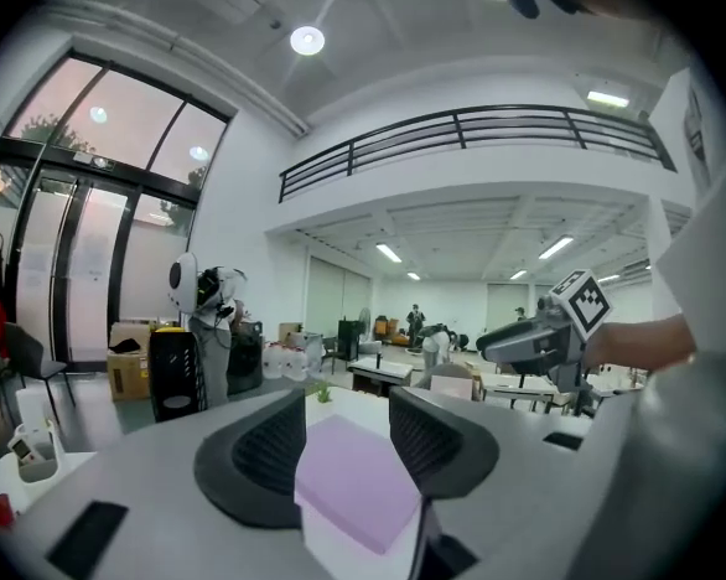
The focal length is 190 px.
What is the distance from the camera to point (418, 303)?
632.2cm

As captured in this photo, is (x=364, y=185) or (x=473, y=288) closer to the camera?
(x=364, y=185)

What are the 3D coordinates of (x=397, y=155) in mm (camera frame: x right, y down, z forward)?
(488, -1835, 2243)

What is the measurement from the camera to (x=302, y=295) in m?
4.020

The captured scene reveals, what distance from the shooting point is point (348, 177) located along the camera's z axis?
7.576ft

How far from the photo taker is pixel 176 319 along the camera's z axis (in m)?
1.950

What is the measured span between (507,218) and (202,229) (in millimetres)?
4699

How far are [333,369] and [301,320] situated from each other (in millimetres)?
1307

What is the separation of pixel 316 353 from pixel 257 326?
70.66 inches

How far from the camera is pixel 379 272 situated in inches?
269.96

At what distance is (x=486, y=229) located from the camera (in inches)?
116.25

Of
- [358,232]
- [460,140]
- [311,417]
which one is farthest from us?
[358,232]

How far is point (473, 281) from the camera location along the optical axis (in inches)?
225.21

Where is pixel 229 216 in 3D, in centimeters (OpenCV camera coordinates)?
(-215.2, -123.5, 251.9)

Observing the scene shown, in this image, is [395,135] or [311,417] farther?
[395,135]

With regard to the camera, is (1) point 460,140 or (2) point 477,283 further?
(2) point 477,283

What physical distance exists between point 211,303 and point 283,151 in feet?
12.477

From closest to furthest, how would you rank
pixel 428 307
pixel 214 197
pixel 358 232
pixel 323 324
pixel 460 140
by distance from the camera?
pixel 460 140, pixel 214 197, pixel 358 232, pixel 323 324, pixel 428 307

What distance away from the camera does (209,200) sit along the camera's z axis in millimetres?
2200

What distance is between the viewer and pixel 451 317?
590.0 cm

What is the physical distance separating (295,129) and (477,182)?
3.891m

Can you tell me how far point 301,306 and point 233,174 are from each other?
115.97 inches

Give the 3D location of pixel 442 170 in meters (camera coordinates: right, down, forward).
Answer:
(0.872, -1.284, 1.759)
